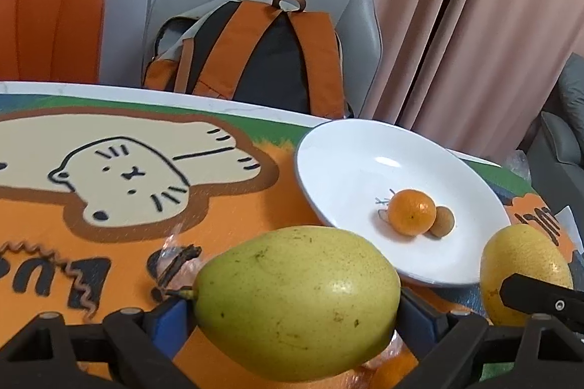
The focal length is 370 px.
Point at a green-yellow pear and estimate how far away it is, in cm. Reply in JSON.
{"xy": [299, 302], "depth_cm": 11.3}
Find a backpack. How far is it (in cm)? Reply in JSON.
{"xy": [250, 54], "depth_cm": 59.7}
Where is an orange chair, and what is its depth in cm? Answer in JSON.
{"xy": [16, 11], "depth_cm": 61.8}
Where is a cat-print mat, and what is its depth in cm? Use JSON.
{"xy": [23, 220], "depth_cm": 22.0}
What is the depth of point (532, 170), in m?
1.722
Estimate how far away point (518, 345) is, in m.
0.082
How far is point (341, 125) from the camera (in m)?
0.348
